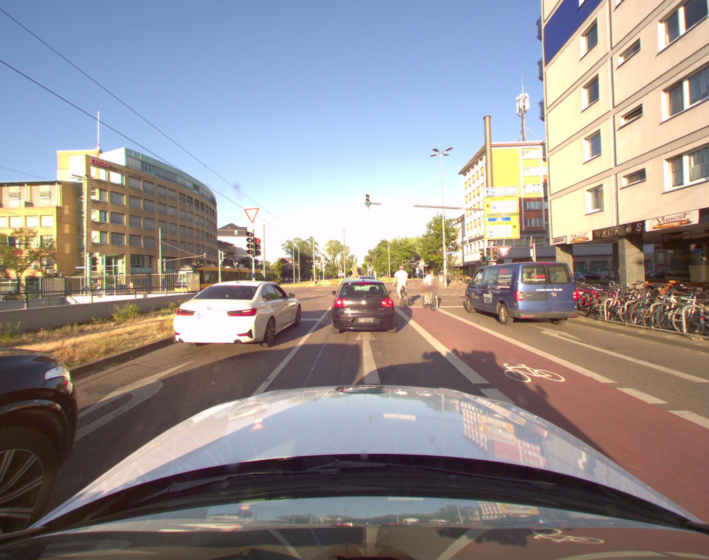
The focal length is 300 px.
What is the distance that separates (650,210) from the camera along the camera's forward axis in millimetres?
12537

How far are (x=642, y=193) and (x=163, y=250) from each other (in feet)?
228

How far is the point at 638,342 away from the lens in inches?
265

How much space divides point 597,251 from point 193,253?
7898cm

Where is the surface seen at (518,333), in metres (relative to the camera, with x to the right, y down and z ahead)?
(4.28, 1.38, 7.85)

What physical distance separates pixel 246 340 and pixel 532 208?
54.4 meters

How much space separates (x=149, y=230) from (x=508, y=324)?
216ft

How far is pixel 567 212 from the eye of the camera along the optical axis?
17671 millimetres

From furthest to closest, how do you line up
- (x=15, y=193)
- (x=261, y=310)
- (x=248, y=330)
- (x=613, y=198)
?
1. (x=15, y=193)
2. (x=613, y=198)
3. (x=261, y=310)
4. (x=248, y=330)

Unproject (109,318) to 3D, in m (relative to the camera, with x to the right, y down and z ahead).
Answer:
(-8.90, 1.38, 10.99)

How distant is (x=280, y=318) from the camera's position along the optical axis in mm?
7451

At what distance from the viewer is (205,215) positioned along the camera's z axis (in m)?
75.6

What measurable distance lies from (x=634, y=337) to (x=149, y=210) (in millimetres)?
69640

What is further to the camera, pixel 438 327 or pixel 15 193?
pixel 15 193

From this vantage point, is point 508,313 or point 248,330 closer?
point 248,330

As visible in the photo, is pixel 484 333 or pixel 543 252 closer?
pixel 484 333

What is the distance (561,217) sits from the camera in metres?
18.2

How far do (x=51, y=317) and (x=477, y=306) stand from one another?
13926mm

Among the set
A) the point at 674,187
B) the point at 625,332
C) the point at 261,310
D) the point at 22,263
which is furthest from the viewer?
the point at 22,263

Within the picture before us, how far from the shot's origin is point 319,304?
16277 millimetres

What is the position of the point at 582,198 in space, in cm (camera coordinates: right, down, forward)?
(1262, -444, 1641)

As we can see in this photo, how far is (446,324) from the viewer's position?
30.6ft

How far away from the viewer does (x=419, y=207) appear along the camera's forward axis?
1982cm
